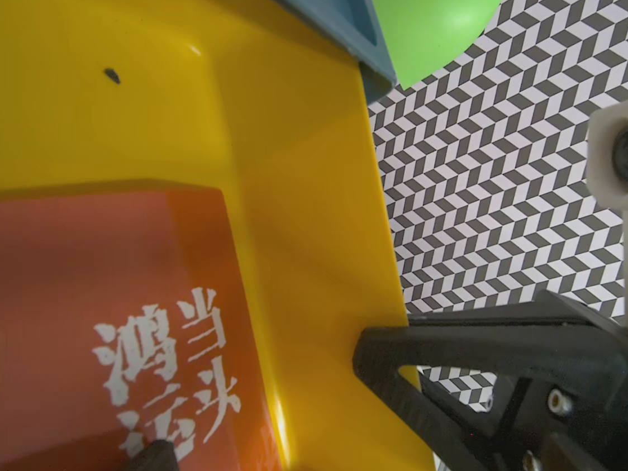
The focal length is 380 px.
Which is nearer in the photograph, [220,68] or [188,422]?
[188,422]

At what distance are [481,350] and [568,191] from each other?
54.2 cm

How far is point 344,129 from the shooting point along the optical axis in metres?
0.126

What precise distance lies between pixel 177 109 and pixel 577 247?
60.9cm

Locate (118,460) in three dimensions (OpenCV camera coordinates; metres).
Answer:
(-0.047, 0.051, 0.095)

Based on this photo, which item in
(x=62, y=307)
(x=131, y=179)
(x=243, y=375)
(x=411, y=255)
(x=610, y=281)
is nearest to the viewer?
(x=62, y=307)

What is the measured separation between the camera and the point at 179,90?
0.427 ft

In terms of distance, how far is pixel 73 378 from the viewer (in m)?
0.088

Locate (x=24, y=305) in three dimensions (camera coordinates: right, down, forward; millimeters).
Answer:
(-63, 14, 85)

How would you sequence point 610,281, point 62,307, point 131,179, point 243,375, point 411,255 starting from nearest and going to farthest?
point 62,307
point 131,179
point 243,375
point 610,281
point 411,255

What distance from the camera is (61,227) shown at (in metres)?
0.091

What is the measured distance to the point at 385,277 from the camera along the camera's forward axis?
13.2cm

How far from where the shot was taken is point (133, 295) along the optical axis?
0.336 ft

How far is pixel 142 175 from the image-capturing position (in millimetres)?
114

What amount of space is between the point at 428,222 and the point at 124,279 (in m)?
0.602

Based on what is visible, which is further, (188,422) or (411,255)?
(411,255)

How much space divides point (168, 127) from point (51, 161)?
0.127 ft

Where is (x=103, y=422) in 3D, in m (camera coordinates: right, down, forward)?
(-0.049, 0.041, 0.092)

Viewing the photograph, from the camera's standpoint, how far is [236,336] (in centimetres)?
13.4

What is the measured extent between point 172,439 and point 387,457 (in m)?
0.079

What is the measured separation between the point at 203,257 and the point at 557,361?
111mm

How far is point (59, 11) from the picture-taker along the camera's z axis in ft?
0.321

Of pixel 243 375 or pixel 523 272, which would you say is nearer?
pixel 243 375
